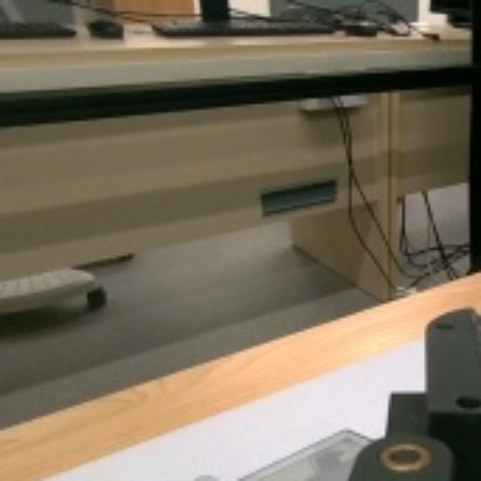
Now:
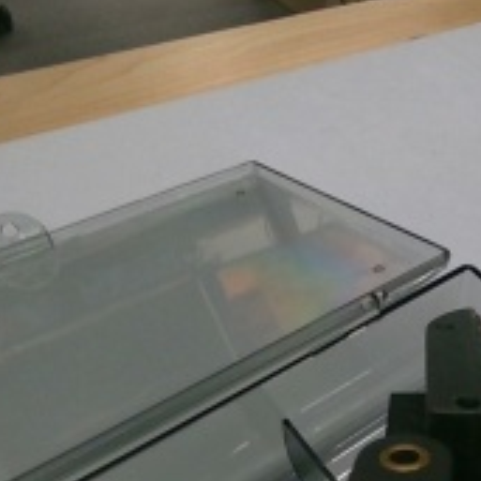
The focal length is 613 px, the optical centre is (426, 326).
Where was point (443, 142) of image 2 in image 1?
hidden
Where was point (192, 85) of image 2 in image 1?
[294, 372]
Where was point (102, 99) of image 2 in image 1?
[235, 387]
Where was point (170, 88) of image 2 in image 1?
[279, 376]
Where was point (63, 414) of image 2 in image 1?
out of view
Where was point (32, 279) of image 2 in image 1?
out of view
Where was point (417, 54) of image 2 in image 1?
hidden
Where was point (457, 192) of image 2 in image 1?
out of view
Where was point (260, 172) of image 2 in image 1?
[352, 436]
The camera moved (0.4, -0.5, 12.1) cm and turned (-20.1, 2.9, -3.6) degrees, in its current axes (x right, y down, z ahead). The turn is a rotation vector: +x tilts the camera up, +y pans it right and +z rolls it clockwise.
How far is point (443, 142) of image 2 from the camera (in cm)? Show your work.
Same point in image 1: hidden, so can't triangulate
Estimated depth ≈ 28.5 cm
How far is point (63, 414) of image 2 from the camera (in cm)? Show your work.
Same point in image 1: out of view, so can't triangulate
Estimated depth ≈ 17.0 cm
